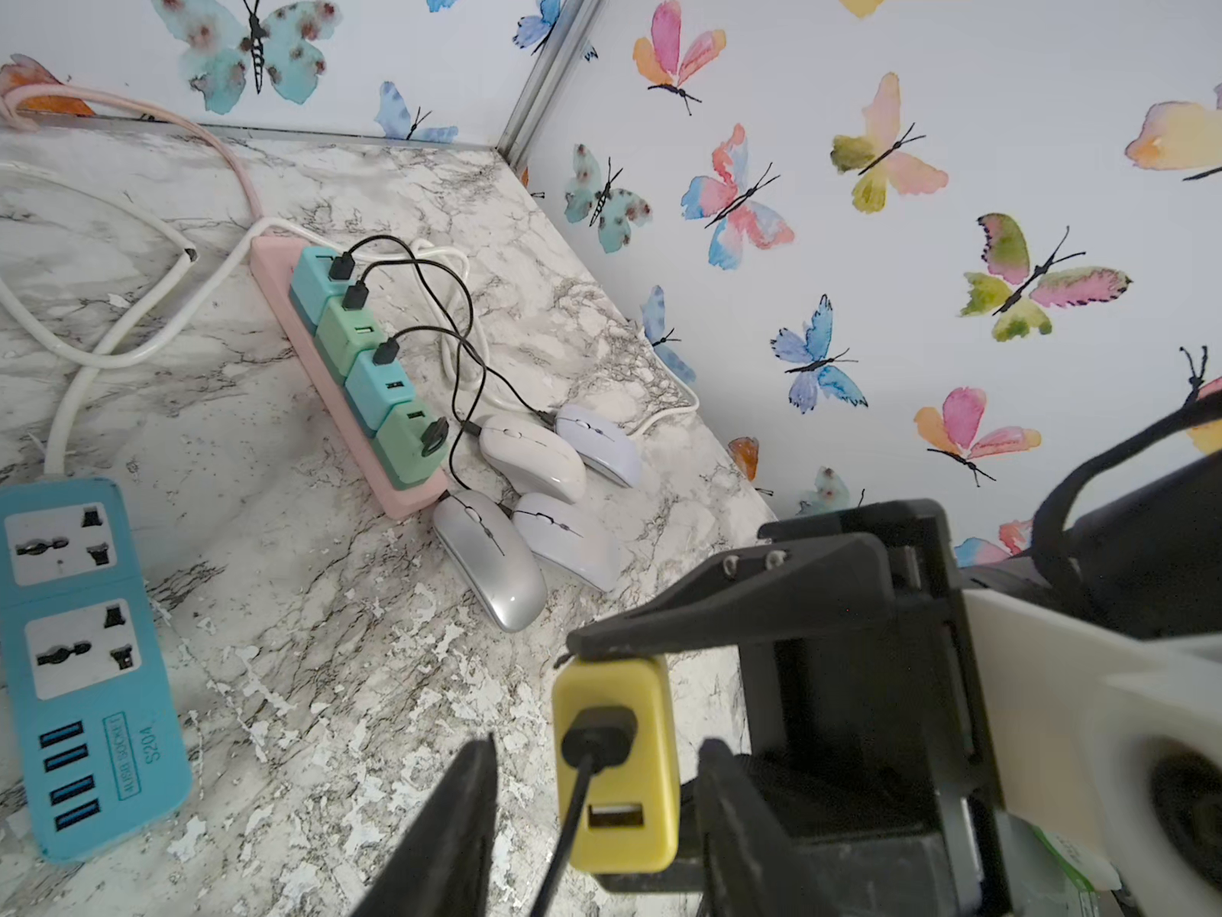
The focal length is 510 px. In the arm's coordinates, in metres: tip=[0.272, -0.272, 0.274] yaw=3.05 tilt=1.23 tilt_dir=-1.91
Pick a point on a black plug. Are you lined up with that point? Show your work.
Black plug: at (599, 737)
Going straight down, the gripper lands at: (294, 860)
Gap right in the image ≈ 0.009 m
Gap up in the image ≈ 0.006 m
Image right, in the arm's axes = (cos(yaw), sin(yaw)) = (cos(3.05), sin(3.05)) = (-0.996, 0.091)
Image up, in the arm's axes = (-sin(yaw), cos(yaw)) = (-0.091, -0.996)
Move = gap right * image right + gap up * image up = 0.009 * (-0.996, 0.091) + 0.006 * (-0.091, -0.996) = (-0.010, -0.005) m
Goal = tip + move = (0.272, -0.272) + (-0.010, -0.005) = (0.262, -0.277) m
Distance to move = sqrt((-0.010)^2 + (-0.005)^2) = 0.011 m
Lined up (within 0.02 m)? 0.011 < 0.02, so yes
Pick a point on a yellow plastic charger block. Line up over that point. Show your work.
Yellow plastic charger block: at (629, 819)
Going straight down, the gripper lands at: (294, 860)
Gap right in the image ≈ 0.022 m
Gap up in the image ≈ -0.006 m (measured parallel to the ground, though from here the point appears above the landing spot)
Image right, in the arm's axes = (cos(yaw), sin(yaw)) = (cos(3.05), sin(3.05)) = (-0.996, 0.091)
Image up, in the arm's axes = (-sin(yaw), cos(yaw)) = (-0.091, -0.996)
Move = gap right * image right + gap up * image up = 0.022 * (-0.996, 0.091) + (-0.006) * (-0.091, -0.996) = (-0.021, 0.008) m
Goal = tip + move = (0.272, -0.272) + (-0.021, 0.008) = (0.251, -0.264) m
Distance to move = sqrt((-0.021)^2 + 0.008^2) = 0.022 m
Lined up to begin with (within 0.02 m)? 0.022 >= 0.02, so no
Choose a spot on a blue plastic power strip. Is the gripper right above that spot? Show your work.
Blue plastic power strip: at (105, 766)
Going straight down, the gripper lands at: (294, 860)
Gap right in the image ≈ -0.090 m
Gap up in the image ≈ 0.026 m
Image right, in the arm's axes = (cos(yaw), sin(yaw)) = (cos(3.05), sin(3.05)) = (-0.996, 0.091)
Image up, in the arm's axes = (-sin(yaw), cos(yaw)) = (-0.091, -0.996)
Move = gap right * image right + gap up * image up = -0.090 * (-0.996, 0.091) + 0.026 * (-0.091, -0.996) = (0.087, -0.034) m
Goal = tip + move = (0.272, -0.272) + (0.087, -0.034) = (0.359, -0.306) m
Distance to move = sqrt(0.087^2 + (-0.034)^2) = 0.093 m
Lined up (within 0.02 m)? 0.093 >= 0.02, so no
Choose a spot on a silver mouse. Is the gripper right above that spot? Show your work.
Silver mouse: at (482, 539)
Going straight down, the gripper lands at: (294, 860)
Gap right in the image ≈ 0.064 m
Gap up in the image ≈ 0.184 m
Image right, in the arm's axes = (cos(yaw), sin(yaw)) = (cos(3.05), sin(3.05)) = (-0.996, 0.091)
Image up, in the arm's axes = (-sin(yaw), cos(yaw)) = (-0.091, -0.996)
Move = gap right * image right + gap up * image up = 0.064 * (-0.996, 0.091) + 0.184 * (-0.091, -0.996) = (-0.080, -0.177) m
Goal = tip + move = (0.272, -0.272) + (-0.080, -0.177) = (0.192, -0.449) m
Distance to move = sqrt((-0.080)^2 + (-0.177)^2) = 0.194 m
Lined up (within 0.02 m)? 0.194 >= 0.02, so no
